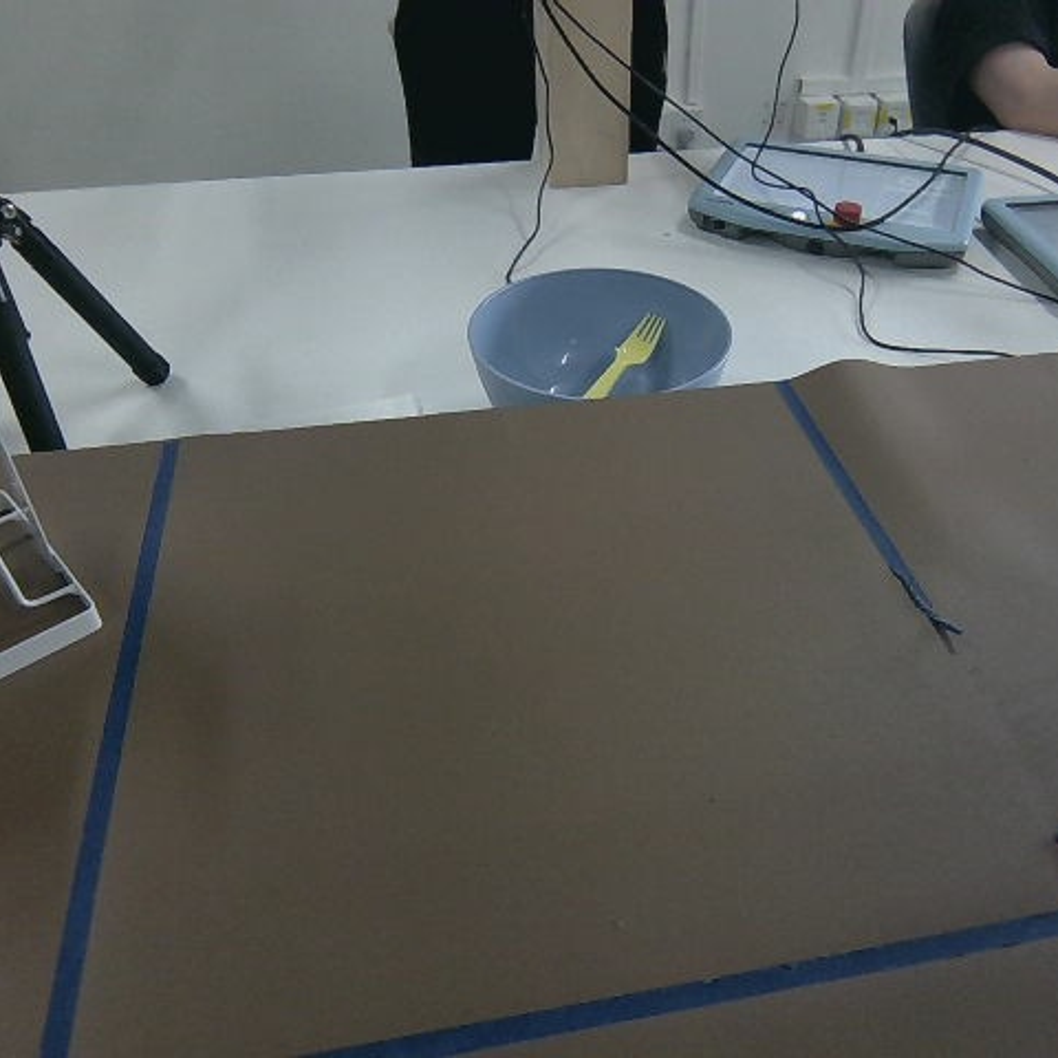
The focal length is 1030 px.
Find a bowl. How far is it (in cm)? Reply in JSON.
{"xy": [545, 331], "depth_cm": 81.9}
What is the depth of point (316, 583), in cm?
54.2
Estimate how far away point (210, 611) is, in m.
0.524
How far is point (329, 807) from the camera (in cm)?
43.9
